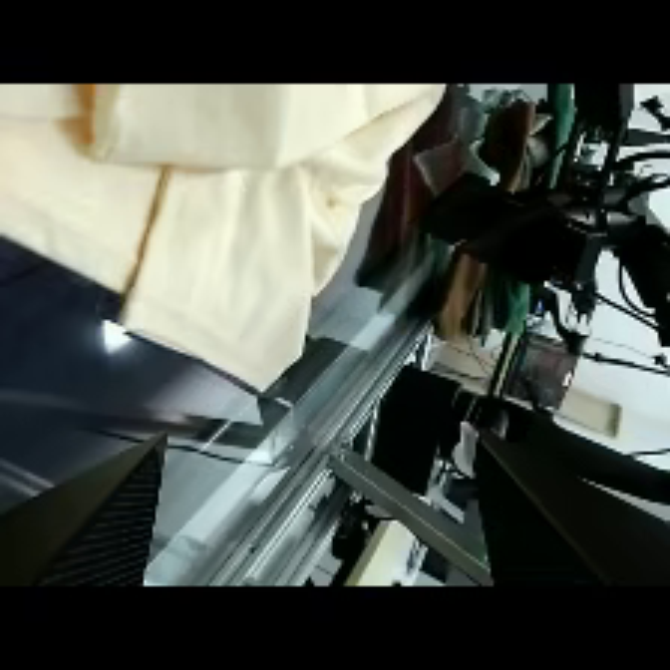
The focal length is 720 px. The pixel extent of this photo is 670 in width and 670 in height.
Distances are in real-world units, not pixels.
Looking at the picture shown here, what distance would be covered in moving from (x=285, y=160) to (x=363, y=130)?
117 millimetres

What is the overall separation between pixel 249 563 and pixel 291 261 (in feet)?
0.865

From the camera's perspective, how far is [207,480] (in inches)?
19.23

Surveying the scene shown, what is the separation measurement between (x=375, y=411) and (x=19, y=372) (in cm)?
52.9

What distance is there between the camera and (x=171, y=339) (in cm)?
33.7

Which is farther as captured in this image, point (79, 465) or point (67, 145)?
point (79, 465)

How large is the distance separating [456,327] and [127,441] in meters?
0.664

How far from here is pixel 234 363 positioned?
1.337ft

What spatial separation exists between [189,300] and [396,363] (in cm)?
51.2

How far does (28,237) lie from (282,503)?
0.424 meters

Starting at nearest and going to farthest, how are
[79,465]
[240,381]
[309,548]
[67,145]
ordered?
[67,145] → [79,465] → [240,381] → [309,548]

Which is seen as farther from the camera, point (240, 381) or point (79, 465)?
point (240, 381)

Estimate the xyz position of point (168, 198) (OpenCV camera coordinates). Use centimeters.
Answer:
(-5.8, -6.0, 29.2)

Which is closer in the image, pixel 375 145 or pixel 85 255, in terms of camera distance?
pixel 85 255

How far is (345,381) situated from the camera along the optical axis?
0.716 meters

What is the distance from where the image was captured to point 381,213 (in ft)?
2.076

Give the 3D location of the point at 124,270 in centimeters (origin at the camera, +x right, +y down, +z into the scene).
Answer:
(-7.5, -3.0, 28.5)

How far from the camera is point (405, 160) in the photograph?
639 millimetres

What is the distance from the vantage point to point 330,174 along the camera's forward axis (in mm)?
415

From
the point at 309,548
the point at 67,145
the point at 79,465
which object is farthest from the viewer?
the point at 309,548

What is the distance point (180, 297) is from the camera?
0.328 m

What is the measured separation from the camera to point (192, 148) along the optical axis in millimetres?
271

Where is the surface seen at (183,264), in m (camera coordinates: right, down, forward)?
(-0.057, -0.037, 0.322)
